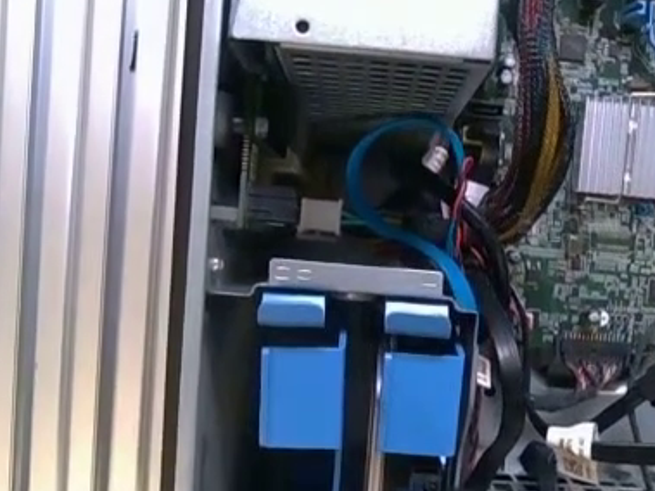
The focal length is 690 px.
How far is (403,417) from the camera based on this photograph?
6.75 inches

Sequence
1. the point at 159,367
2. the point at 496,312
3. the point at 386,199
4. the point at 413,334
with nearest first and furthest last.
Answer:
the point at 413,334, the point at 496,312, the point at 386,199, the point at 159,367

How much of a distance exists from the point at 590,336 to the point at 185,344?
8.15 inches

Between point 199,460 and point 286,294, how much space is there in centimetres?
4.8

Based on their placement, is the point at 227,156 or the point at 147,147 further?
the point at 147,147

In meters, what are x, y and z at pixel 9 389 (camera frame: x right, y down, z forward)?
(-0.152, 0.069, 0.332)

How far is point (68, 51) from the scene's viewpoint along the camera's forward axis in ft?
1.101

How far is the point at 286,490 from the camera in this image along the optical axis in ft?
0.970

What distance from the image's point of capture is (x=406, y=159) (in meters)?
0.242

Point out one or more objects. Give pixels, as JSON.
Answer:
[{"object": "blue cable", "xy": [356, 177]}]

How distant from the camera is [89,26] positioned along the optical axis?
336 millimetres

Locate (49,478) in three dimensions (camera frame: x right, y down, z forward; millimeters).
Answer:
(-134, 113, 331)

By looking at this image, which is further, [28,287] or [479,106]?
[28,287]

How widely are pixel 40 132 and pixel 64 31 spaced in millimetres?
48

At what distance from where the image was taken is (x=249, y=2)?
0.165 metres

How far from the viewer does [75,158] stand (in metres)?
0.334

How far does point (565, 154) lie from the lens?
234 millimetres
